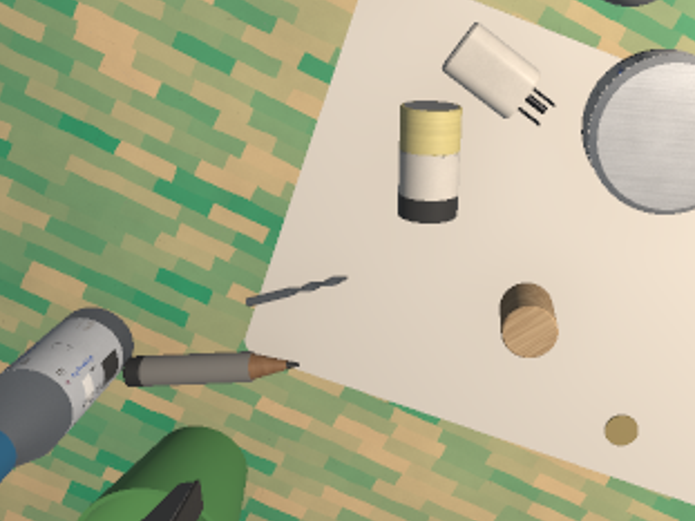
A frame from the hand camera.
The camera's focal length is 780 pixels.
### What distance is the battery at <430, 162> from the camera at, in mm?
401

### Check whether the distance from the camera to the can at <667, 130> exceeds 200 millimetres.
Yes.

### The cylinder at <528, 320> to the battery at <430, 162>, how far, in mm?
104

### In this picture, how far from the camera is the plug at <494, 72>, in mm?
381

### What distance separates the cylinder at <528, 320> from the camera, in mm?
423

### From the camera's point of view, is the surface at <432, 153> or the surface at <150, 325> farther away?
surface at <150, 325>

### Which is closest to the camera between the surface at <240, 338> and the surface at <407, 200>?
surface at <407, 200>

